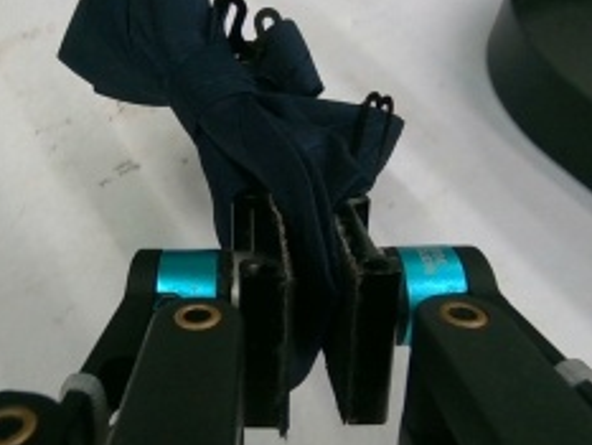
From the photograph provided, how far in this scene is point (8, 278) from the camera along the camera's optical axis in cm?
16.6

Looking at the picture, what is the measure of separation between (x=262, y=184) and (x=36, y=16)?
206mm

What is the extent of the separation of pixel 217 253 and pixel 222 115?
27 millimetres

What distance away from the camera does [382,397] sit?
8.7cm

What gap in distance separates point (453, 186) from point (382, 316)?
0.412 feet

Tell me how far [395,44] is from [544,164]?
0.081 metres

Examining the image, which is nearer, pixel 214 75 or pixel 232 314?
pixel 232 314

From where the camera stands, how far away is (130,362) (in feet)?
0.230

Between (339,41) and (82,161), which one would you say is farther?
(339,41)

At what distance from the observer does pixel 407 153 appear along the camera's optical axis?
0.674 feet

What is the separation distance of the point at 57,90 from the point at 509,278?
0.181 m

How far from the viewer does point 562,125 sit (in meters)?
0.196

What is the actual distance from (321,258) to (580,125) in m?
0.138

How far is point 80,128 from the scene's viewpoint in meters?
0.204

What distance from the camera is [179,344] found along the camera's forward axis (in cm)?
6.3

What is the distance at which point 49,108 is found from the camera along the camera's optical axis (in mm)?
209

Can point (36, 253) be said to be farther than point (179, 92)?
Yes

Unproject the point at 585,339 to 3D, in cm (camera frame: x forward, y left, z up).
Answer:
(16.8, -8.2, -3.3)

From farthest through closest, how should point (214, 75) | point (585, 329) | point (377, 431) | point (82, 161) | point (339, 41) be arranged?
point (339, 41) > point (82, 161) > point (585, 329) > point (377, 431) > point (214, 75)

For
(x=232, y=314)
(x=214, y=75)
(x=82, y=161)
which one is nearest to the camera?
(x=232, y=314)

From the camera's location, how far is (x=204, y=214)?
185mm

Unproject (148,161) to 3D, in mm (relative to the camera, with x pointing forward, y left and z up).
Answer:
(196, 54, 22)

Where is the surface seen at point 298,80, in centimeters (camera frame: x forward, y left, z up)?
(12.9, 0.0, 3.3)
